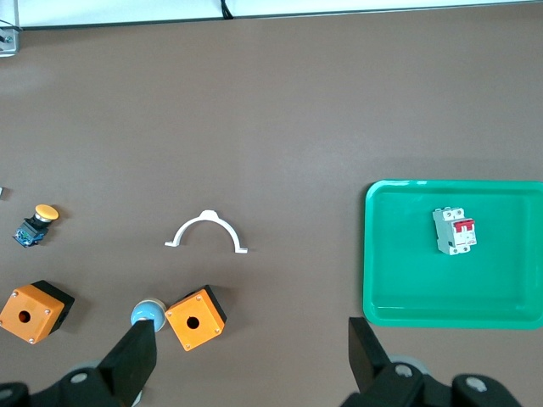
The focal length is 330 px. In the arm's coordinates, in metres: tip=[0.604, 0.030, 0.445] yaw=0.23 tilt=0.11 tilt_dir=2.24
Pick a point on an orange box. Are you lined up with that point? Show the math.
Orange box: at (197, 318)
Spot straight below the gripper: (276, 232)
Error right in the image ~ -0.135 m
Error up in the image ~ -0.140 m
Image right, in the arm's axes = (cos(yaw), sin(yaw)) = (cos(0.23), sin(0.23)) = (0.974, 0.228)
Image up, in the arm's axes = (-sin(yaw), cos(yaw)) = (-0.228, 0.974)
Move = error right * image right + error up * image up = -0.135 * (0.974, 0.228) + (-0.140) * (-0.228, 0.974) = (-0.100, -0.167) m
Target = tip + move = (0.604, 0.030) + (-0.100, -0.167) = (0.504, -0.137) m
Distance to move = sqrt((-0.100)**2 + (-0.167)**2) = 0.195 m
Lined up (within 0.02 m)? 0.195 >= 0.02, so no
